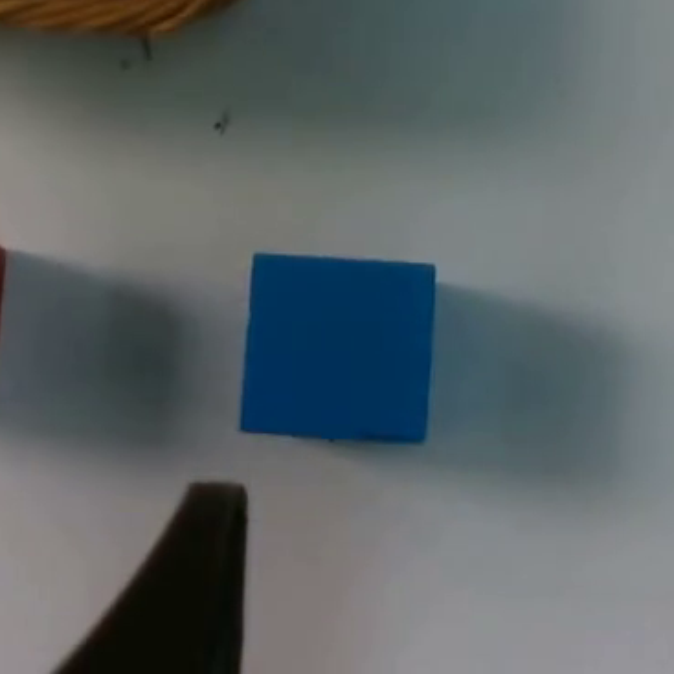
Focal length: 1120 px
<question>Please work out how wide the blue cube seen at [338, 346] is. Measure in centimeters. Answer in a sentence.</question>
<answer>The blue cube seen at [338, 346] has a width of 5.0 centimeters.</answer>
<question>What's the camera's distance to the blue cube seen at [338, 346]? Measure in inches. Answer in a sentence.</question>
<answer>The depth of the blue cube seen at [338, 346] is 11.9 inches.</answer>
